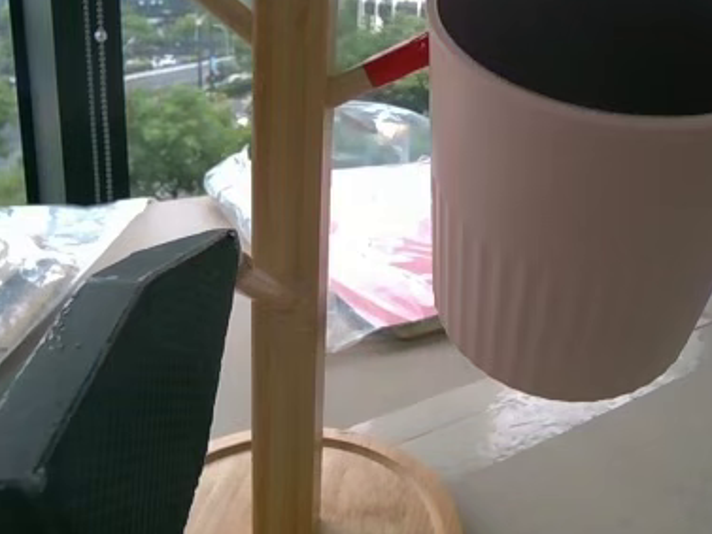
- What's the camera depth reading for the spot at pixel (119, 46) in inches? Use a full sentence.
- The estimated depth of the spot at pixel (119, 46) from the camera is 33.5 inches.
- How far is the spot at pixel (152, 282) from where the picture was taken in inches? Use a full sentence.
- The photo places the spot at pixel (152, 282) at a depth of 3.0 inches.
- Are the camera and the spot at pixel (626, 378) separated by more than 10 inches? True or false?
- False.
- Who's farther from the camera here, the spot at pixel (254, 55) or the spot at pixel (393, 204)? Use a full sentence.
- Depth comparison of the spot at pixel (254, 55) and the spot at pixel (393, 204): the farther is the spot at pixel (393, 204).
- Say how far the spot at pixel (393, 325) is from the spot at pixel (393, 204). Measure in inches. Use a full sentence.
- The vector from the spot at pixel (393, 325) to the spot at pixel (393, 204) has a length of 8.2 inches.
- Farther one, the spot at pixel (340, 459) or the spot at pixel (393, 325)? Use a full sentence.
- Of the spot at pixel (340, 459) and the spot at pixel (393, 325), the one farther from the camera is the spot at pixel (393, 325).
- How far would I have to move to get from the spot at pixel (254, 55) to the spot at pixel (626, 378) in a straight line in inches? Use a full sentence.
- Measured point to point, the spot at pixel (254, 55) and the spot at pixel (626, 378) are 4.9 inches apart.
